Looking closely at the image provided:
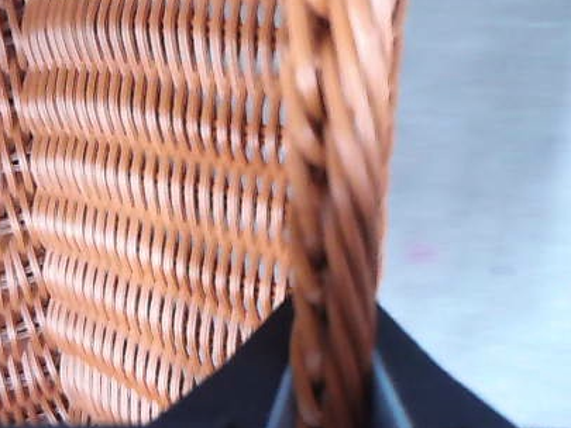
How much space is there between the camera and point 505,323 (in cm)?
30.0

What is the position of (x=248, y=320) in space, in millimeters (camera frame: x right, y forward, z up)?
(-10, 184, -30)

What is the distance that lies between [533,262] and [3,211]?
227 millimetres

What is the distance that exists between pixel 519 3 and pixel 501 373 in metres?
0.174

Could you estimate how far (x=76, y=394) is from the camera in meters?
0.250

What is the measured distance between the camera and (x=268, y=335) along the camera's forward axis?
10.8 cm

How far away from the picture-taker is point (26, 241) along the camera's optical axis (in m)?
0.252

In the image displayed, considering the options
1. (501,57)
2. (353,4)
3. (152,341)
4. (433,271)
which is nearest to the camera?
(353,4)

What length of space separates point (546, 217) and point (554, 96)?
5.6 centimetres

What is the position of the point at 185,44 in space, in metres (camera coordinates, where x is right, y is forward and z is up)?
(-0.029, 0.184, 0.049)

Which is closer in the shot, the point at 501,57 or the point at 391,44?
the point at 391,44

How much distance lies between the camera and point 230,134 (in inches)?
7.07

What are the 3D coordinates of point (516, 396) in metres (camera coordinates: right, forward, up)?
(0.112, 0.305, -0.088)

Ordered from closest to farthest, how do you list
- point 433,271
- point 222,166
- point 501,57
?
point 222,166
point 501,57
point 433,271

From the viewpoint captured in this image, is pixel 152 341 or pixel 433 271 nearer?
pixel 152 341

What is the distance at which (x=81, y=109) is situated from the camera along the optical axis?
221 mm

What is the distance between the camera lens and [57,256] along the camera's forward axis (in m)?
0.245

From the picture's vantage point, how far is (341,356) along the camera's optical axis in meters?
0.099

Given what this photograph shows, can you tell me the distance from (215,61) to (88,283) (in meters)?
0.101

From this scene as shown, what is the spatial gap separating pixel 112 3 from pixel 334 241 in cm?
14.2

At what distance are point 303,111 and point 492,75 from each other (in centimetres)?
21.5

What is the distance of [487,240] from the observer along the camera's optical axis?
0.966 feet

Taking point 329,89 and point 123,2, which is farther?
point 123,2
